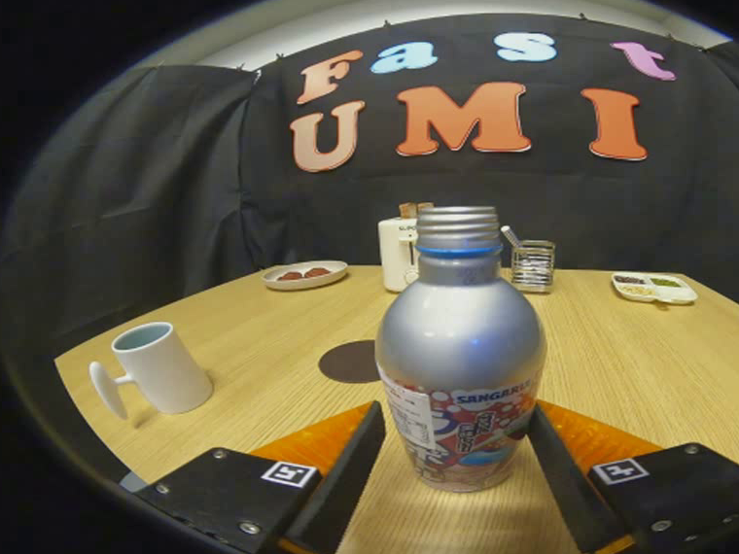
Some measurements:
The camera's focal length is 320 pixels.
Question: Which is closer to the camera if you compare the dark round coaster located at 347,362 and the silver metal bottle located at 459,353? Answer in JSON.
Answer: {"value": "silver metal bottle"}

Question: How far back from the lens is point 432,398? (Unit: cm) Answer in JSON.
Answer: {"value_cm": 10.6}

Question: Let me check the distance from the silver metal bottle located at 459,353 to the dark round coaster located at 347,362. (Unit: cm) Answer in JSON.
Answer: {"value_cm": 27.1}

Question: Looking at this photo, what's the depth of point 378,150? (Unit: cm) Answer in JSON.
Answer: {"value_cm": 88.1}

Question: I'd like the distance from the camera to point 434,126. (Unit: cm) Answer in JSON.
Answer: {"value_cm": 77.9}

